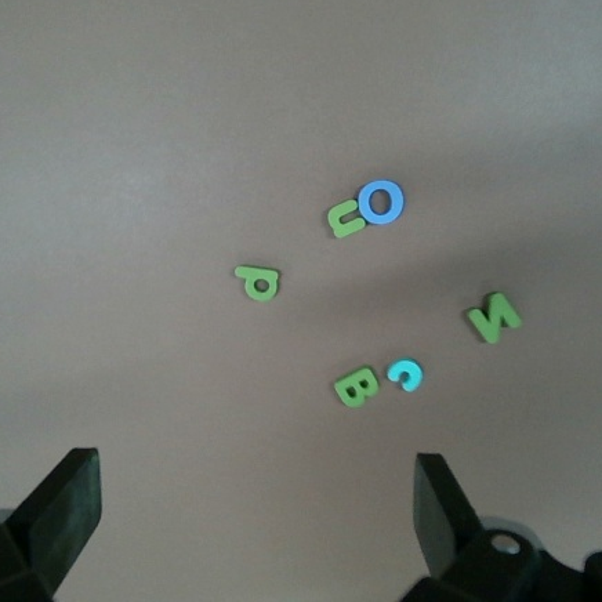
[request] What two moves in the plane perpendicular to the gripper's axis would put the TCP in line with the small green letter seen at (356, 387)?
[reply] Right by 6.1 centimeters and down by 4.7 centimeters
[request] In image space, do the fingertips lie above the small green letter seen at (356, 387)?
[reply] No
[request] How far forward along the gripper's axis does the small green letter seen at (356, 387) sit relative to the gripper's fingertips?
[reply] Roughly 25.1 centimeters
